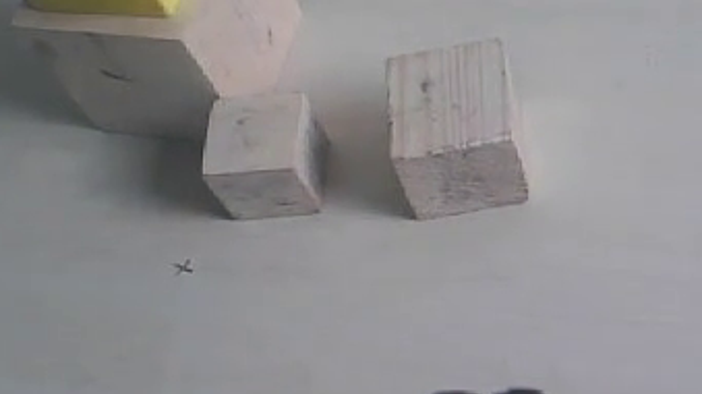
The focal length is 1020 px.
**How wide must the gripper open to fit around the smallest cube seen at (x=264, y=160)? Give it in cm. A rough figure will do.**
I'd put it at 5 cm.

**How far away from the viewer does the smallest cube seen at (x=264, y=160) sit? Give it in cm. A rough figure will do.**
About 41 cm from the camera.

